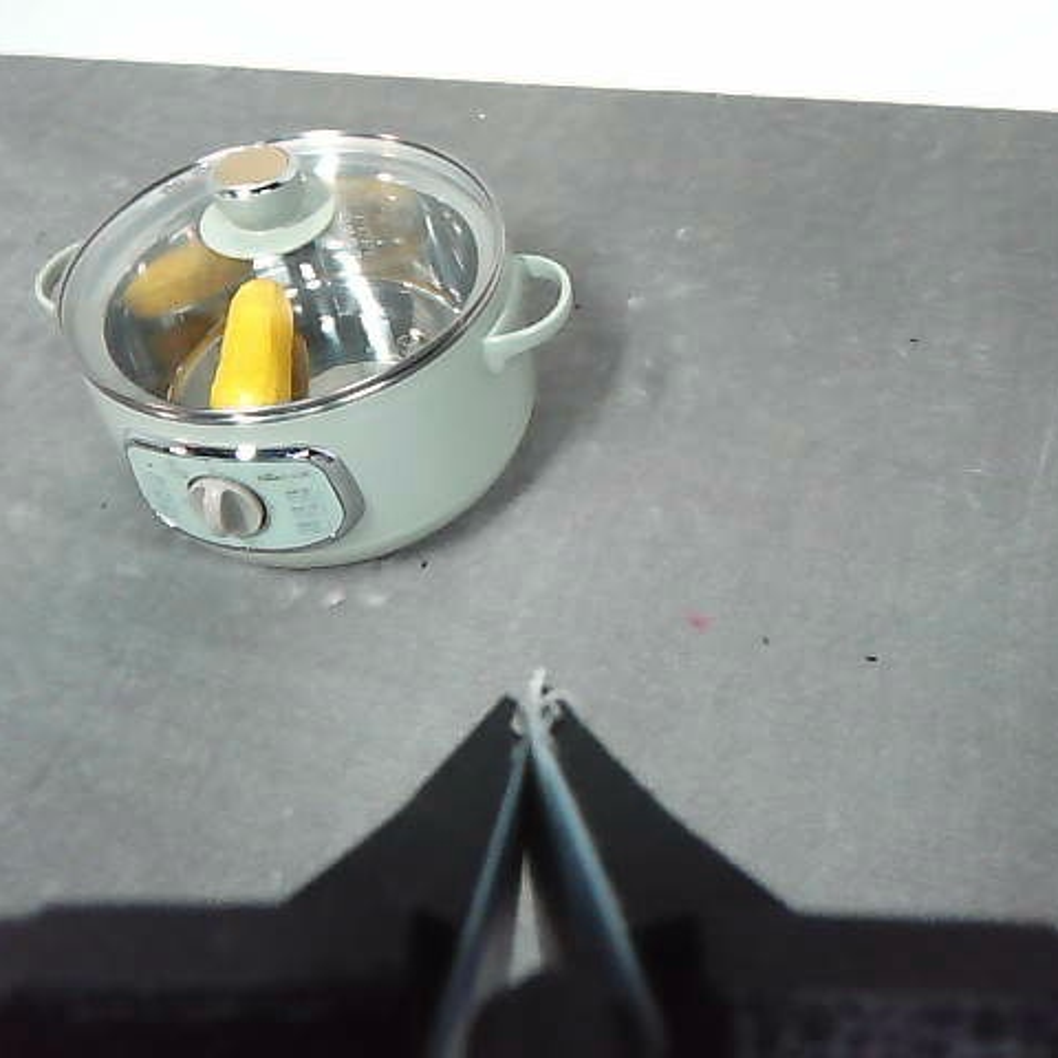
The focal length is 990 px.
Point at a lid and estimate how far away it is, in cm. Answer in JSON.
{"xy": [371, 252], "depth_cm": 59.5}
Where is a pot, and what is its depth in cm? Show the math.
Position in the image: (413, 466)
Edge pixels: (228, 148), (434, 533)
Size in the image = √((434 - 228)² + (533 - 148)²) = 437 px
Real size ≈ 22.2 cm
Depth = focal length × real size / size in the image = 990 × 22.2 / 437 = 50.3 cm
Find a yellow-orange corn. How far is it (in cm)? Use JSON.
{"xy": [258, 347], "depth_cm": 56.3}
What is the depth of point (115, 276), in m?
0.558
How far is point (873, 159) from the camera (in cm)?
75.8
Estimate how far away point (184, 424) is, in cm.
47.4
